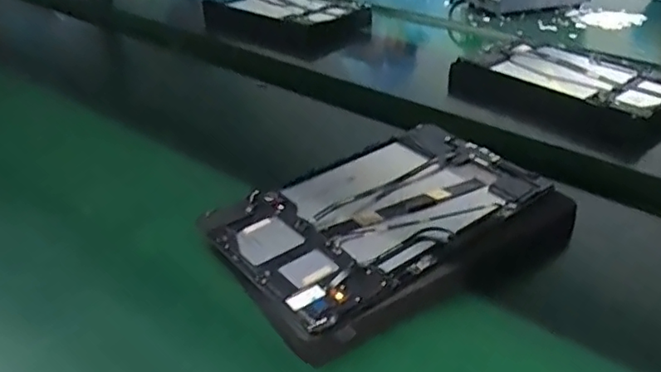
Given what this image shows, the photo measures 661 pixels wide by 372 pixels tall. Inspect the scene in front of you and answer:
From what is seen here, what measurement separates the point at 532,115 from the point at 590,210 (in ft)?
0.595

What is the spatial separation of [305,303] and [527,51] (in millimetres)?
519

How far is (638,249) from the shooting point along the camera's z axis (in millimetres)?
777

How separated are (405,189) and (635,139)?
337 mm

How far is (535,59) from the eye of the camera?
27.90 inches

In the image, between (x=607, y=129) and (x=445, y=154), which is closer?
(x=445, y=154)

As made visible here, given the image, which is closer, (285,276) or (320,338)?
(320,338)

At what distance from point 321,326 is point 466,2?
2.690ft

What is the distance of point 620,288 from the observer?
0.789m

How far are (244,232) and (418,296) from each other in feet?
0.439

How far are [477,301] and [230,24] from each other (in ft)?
2.485

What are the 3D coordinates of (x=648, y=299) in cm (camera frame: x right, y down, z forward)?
(44.4, 15.9, 78.2)

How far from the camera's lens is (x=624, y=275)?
786mm

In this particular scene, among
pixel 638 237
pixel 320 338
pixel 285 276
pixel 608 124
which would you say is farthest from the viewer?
pixel 638 237

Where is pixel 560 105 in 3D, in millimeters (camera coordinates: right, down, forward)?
(275, -95, 669)

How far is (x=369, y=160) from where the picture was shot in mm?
517

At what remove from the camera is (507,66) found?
0.695m

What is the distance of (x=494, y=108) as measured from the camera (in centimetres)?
71.3

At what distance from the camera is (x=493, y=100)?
2.328 ft

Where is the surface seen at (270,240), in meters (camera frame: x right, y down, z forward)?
(-0.042, 0.038, 0.417)

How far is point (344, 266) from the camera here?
1.261ft

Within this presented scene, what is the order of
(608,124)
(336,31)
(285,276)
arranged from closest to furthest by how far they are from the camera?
(285,276)
(608,124)
(336,31)
